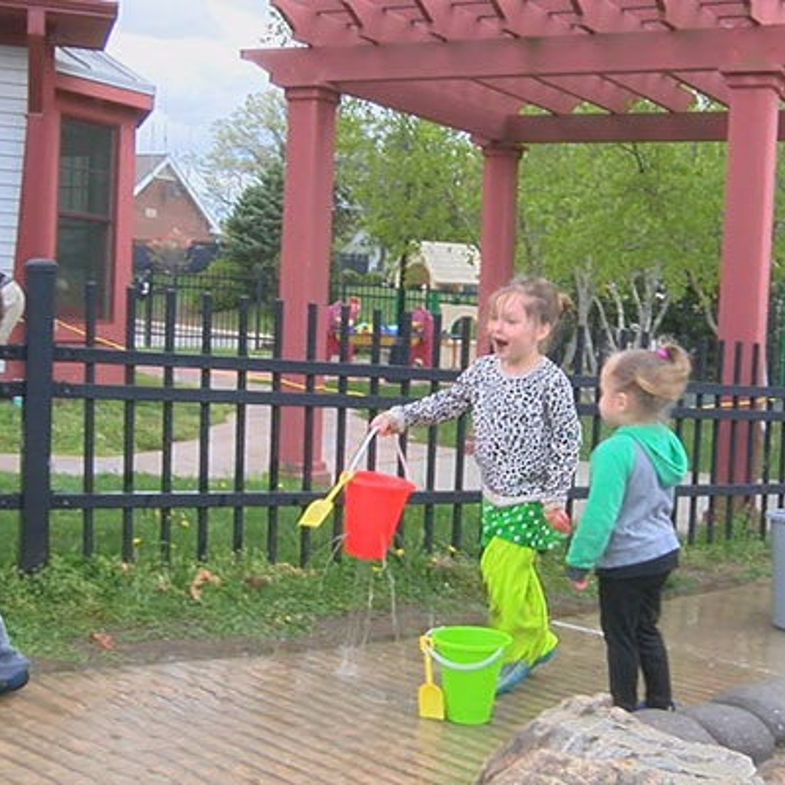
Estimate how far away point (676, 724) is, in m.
3.588
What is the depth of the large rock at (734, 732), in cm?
374.4
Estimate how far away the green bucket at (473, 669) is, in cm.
427.3
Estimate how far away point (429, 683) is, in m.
4.324
